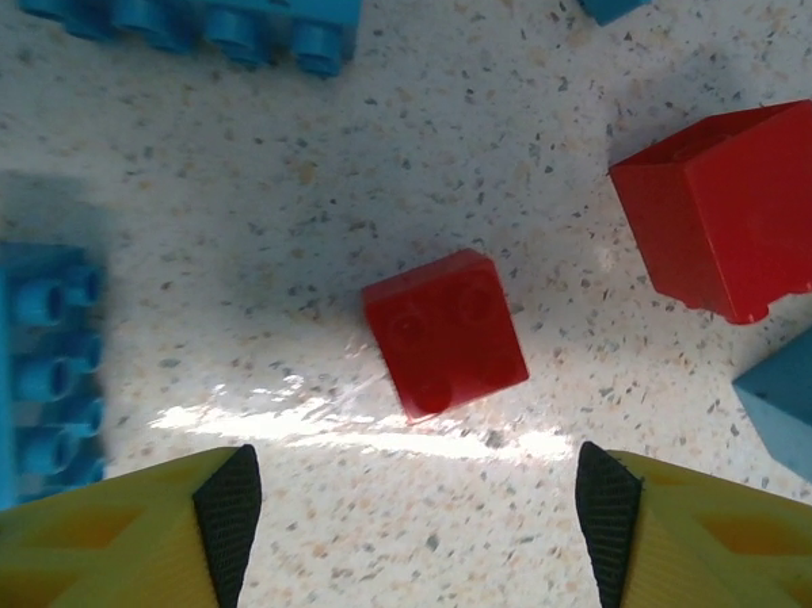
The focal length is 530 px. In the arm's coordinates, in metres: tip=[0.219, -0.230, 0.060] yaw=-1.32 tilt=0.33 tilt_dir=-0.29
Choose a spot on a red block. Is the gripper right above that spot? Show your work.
Red block: at (732, 207)
Spot straight below the gripper: (398, 409)
Offset right in the image ≈ 0.071 m
Offset up in the image ≈ 0.046 m
Image right, in the arm's axes = (cos(yaw), sin(yaw)) = (cos(-1.32), sin(-1.32)) = (0.248, -0.969)
Image up, in the arm's axes = (-sin(yaw), cos(yaw)) = (0.969, 0.248)
Move = offset right · image right + offset up · image up = 0.071 · (0.248, -0.969) + 0.046 · (0.969, 0.248) = (0.062, -0.057) m
New position = tip + move = (0.219, -0.230) + (0.062, -0.057) = (0.281, -0.287) m
Length of the move = √(0.062² + (-0.057)²) = 0.084 m
Lined up (within 0.02 m)? 0.084 ≥ 0.02, so no
